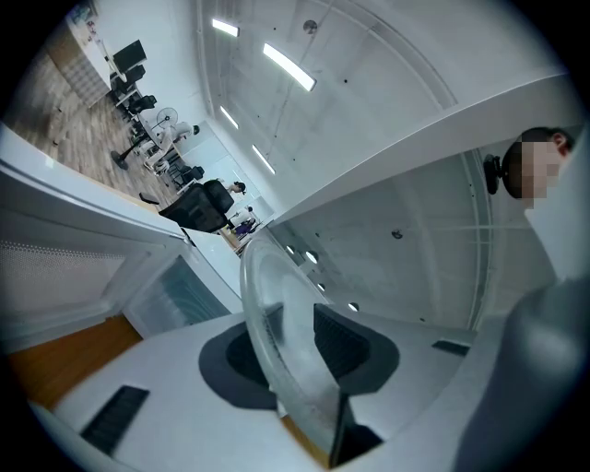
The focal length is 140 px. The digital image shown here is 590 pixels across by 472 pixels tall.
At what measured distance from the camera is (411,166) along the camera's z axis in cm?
70.8

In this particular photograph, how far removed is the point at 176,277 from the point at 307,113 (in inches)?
126.48

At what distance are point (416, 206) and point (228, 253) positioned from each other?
2544 mm

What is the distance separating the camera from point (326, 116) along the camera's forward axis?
2.010 metres

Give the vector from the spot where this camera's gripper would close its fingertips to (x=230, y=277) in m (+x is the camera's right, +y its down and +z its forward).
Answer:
(-0.128, 0.021, 0.129)

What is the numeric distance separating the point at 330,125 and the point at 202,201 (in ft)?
8.101

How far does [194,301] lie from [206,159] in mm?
5080

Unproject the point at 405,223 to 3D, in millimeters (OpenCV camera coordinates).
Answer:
(1902, -233, 2048)

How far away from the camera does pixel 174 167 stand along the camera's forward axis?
3.371 meters

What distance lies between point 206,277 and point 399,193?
2.553 meters

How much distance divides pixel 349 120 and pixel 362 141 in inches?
16.39

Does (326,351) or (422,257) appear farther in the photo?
(422,257)

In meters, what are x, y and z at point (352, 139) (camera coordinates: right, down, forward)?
(0.978, -1.677, 2.007)

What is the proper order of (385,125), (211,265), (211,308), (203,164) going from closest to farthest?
1. (211,265)
2. (211,308)
3. (385,125)
4. (203,164)

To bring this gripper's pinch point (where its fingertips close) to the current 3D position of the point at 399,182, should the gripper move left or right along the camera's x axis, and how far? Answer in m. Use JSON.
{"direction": "right", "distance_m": 1.576}

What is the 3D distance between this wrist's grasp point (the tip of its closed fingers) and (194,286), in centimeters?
45.2

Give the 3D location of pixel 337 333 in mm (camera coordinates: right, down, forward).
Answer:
(25, 57, 70)

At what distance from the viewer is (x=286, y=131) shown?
286.3 centimetres

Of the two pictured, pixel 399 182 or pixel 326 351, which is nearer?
pixel 326 351

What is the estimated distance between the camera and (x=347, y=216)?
3.002 m

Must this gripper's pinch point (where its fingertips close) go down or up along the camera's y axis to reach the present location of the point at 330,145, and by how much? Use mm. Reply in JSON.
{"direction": "up", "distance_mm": 1849}

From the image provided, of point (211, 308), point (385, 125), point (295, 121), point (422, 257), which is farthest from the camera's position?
point (295, 121)

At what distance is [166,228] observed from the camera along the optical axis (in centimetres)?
13.8

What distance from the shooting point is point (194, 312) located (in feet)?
1.094

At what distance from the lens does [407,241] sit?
2203mm

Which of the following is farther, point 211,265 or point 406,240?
point 406,240

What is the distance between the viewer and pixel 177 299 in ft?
1.000
